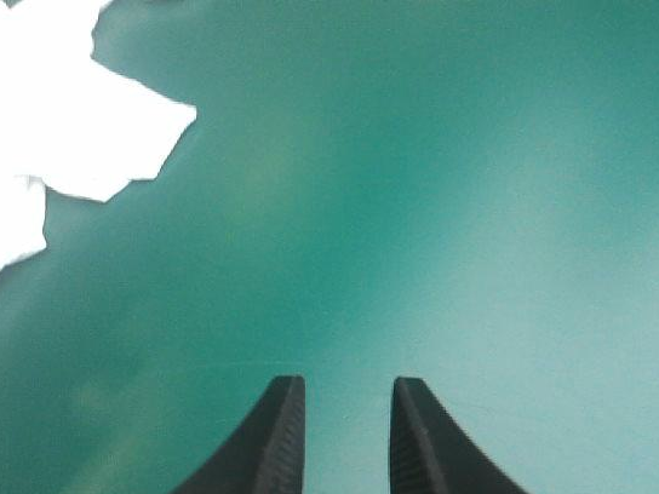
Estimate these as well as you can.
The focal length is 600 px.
**Question:** How far the fingers are from the T-shirt located at <50, 120> (inches)? Use a full sentence.
**Answer:** The T-shirt located at <50, 120> is located 16 inches from the end effector's fingertips.

